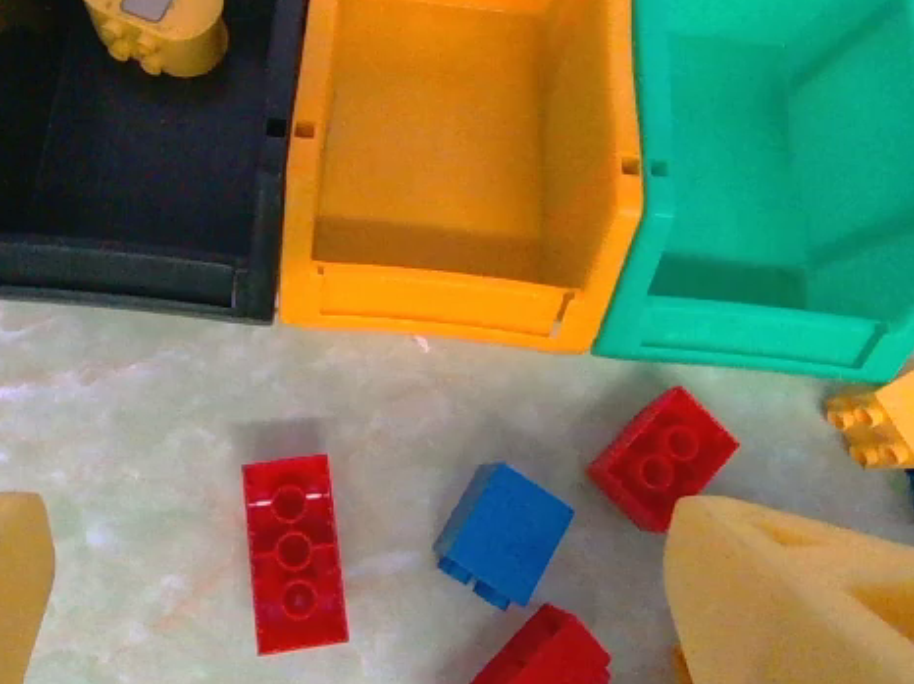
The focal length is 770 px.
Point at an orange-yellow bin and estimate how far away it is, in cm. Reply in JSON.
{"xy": [463, 155], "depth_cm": 34.6}
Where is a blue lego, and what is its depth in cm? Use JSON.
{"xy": [508, 524], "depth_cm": 27.2}
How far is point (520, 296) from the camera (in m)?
0.284
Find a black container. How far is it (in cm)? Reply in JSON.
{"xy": [95, 181], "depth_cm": 32.9}
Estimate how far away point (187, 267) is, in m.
0.280
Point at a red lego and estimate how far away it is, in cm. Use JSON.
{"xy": [291, 518], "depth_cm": 27.8}
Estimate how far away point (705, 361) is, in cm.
29.7
